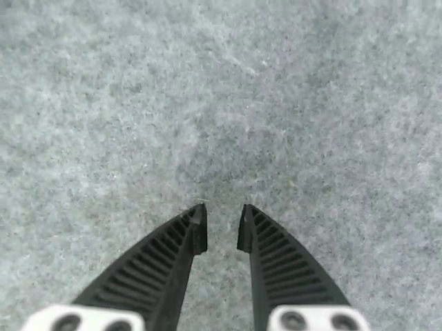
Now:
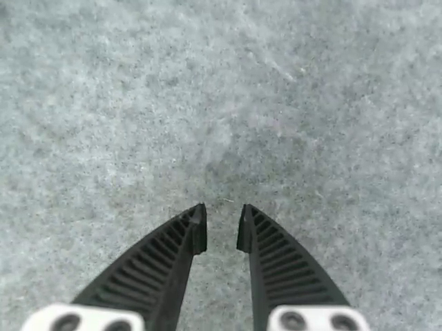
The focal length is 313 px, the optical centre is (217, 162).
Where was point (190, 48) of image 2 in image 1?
[151, 54]
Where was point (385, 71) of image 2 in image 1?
[348, 55]
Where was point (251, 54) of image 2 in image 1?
[211, 52]
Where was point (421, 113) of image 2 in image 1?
[389, 93]
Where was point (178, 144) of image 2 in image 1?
[148, 149]
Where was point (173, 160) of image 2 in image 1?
[144, 165]
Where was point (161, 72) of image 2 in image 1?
[124, 80]
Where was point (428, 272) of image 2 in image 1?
[414, 251]
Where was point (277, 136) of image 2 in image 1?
[246, 131]
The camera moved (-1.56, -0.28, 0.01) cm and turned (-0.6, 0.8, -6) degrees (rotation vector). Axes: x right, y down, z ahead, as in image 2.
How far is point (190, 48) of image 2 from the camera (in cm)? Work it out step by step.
Match in image 1: (151, 54)
Lens distortion: small
With the camera's turn undone = (151, 54) rotated by (0.6, -0.8, 6) degrees = (158, 43)
Disparity in x = 158 - 190 = -32 px
Pixels from centre = 158 - 217 = -59 px
Depth = (focal length * move right - pixels from centre * move ahead) / disparity = (313 * (-1.56) - (-59) * 0.01) / (-32) = (-488.28 - (-0.59)) / (-32) = -487.69 / (-32) = 15.2 cm
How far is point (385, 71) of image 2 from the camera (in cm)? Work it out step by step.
Match in image 1: (348, 55)
Lens distortion: small
With the camera's turn undone = (348, 55) rotated by (0.6, -0.8, 6) degrees = (354, 66)
Disparity in x = 354 - 385 = -31 px
Pixels from centre = 354 - 217 = 137 px
Depth = (focal length * move right - pixels from centre * move ahead) / disparity = (313 * (-1.56) - 137 * 0.01) / (-31) = (-488.28 - 1.37) / (-31) = -489.65 / (-31) = 15.8 cm
